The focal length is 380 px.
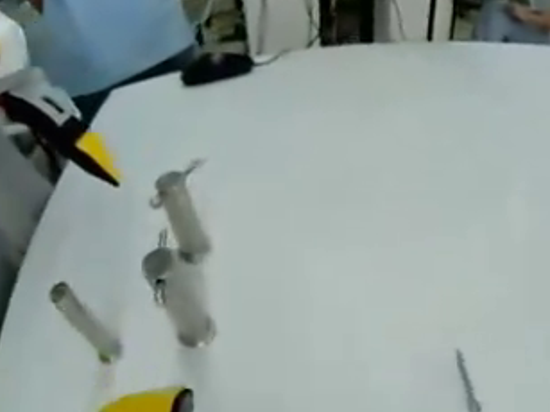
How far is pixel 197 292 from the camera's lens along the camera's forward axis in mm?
245

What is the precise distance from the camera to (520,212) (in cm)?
25.6

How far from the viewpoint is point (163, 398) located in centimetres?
10.0

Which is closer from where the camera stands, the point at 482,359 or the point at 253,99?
the point at 482,359

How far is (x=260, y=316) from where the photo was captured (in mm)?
224

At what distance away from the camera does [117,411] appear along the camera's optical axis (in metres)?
0.093

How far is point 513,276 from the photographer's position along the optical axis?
0.698 feet

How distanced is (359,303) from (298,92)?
0.321 metres

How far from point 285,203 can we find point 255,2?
6.444 feet

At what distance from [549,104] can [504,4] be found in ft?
5.704

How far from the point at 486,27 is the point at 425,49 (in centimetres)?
153.7

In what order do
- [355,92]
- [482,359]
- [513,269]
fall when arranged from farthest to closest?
[355,92] → [513,269] → [482,359]

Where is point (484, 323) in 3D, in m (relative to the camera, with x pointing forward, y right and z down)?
(0.192, 0.122, 0.070)

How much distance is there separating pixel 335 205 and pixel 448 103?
0.773 feet

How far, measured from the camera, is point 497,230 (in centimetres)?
24.6

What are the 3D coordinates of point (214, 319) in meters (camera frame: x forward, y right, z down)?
(0.226, -0.040, 0.069)

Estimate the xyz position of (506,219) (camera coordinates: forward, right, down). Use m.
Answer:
(0.253, 0.176, 0.009)

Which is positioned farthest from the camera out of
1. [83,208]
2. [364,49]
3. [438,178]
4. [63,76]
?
[63,76]

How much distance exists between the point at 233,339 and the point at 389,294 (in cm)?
9.9

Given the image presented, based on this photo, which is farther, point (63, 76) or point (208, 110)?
point (63, 76)

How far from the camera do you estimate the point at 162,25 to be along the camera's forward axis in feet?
2.473

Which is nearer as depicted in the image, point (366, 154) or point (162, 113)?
point (366, 154)

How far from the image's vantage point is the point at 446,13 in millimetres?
1791
